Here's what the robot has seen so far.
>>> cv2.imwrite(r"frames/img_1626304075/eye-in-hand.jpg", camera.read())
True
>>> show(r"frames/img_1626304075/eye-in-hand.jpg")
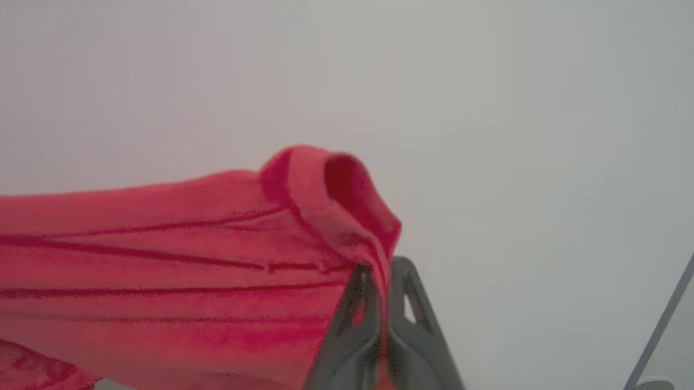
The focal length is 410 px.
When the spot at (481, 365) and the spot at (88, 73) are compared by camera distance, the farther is the spot at (481, 365).
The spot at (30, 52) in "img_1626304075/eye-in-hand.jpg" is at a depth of 27.0cm.
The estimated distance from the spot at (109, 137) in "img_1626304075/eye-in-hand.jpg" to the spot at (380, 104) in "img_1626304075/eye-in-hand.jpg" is 17.2cm.
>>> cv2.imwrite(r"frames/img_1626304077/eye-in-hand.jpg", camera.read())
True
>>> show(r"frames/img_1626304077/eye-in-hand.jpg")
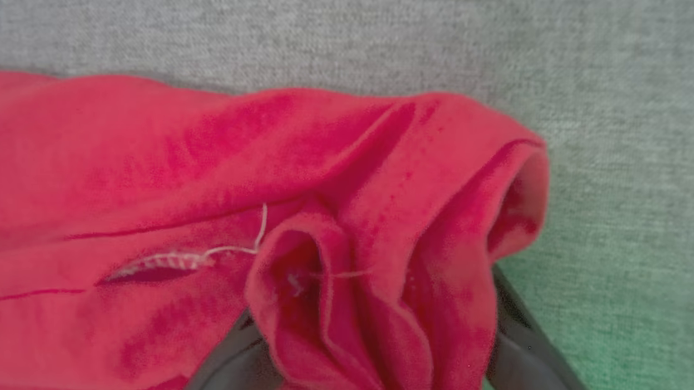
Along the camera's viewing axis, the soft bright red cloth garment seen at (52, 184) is 10.7cm out.
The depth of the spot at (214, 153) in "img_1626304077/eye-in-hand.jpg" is 9.5cm.
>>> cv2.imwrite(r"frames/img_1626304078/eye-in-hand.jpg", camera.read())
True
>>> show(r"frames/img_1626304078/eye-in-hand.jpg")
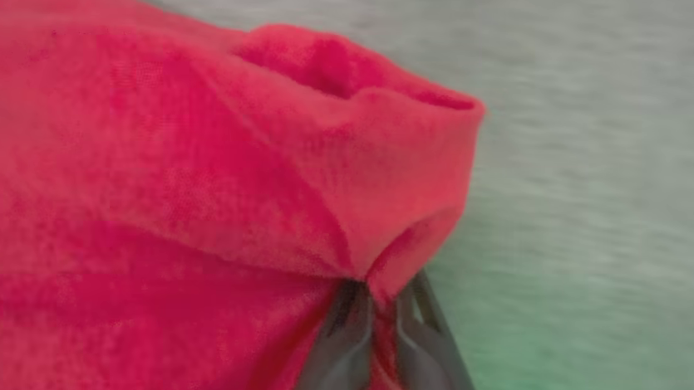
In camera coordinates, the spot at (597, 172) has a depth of 9.9cm.
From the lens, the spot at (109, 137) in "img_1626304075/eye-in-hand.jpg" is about 26.6cm away.
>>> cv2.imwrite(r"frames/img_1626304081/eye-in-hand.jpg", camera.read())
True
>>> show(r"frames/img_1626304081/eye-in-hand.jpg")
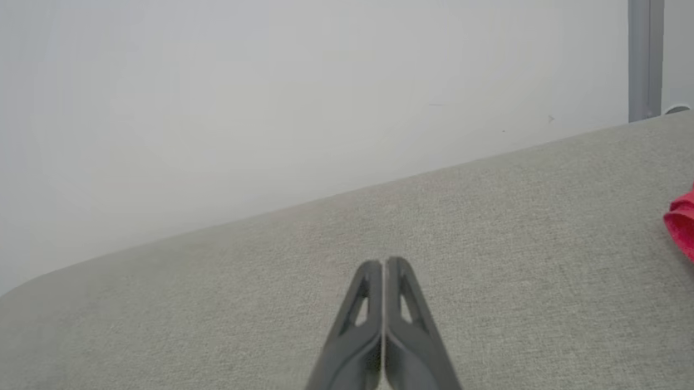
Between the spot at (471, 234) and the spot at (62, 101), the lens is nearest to the spot at (471, 234).
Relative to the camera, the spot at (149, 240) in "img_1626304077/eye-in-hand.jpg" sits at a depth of 9.8cm.
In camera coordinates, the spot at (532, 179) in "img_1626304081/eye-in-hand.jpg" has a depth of 34.5cm.
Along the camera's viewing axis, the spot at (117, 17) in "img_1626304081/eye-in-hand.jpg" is 54.1cm out.
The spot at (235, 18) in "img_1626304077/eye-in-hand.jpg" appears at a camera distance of 10.5cm.
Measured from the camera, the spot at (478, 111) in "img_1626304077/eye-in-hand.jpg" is 7.7cm away.
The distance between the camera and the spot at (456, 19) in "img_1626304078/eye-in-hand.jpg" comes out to 10.6cm.
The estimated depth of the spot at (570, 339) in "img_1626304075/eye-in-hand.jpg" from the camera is 33.1cm.
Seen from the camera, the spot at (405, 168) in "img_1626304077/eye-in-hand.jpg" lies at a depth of 8.0cm.
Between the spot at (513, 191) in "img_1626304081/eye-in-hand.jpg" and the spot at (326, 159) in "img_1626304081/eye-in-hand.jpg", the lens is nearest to the spot at (513, 191) in "img_1626304081/eye-in-hand.jpg".
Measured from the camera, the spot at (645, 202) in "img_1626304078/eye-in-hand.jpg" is 9.8cm away.
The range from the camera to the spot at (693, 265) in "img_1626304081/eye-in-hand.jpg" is 21.7cm.
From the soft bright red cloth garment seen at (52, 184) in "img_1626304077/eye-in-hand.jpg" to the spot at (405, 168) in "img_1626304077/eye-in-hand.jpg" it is 9.0cm.
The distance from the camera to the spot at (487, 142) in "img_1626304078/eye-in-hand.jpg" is 10.2cm.
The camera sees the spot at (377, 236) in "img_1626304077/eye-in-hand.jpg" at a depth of 7.9cm.
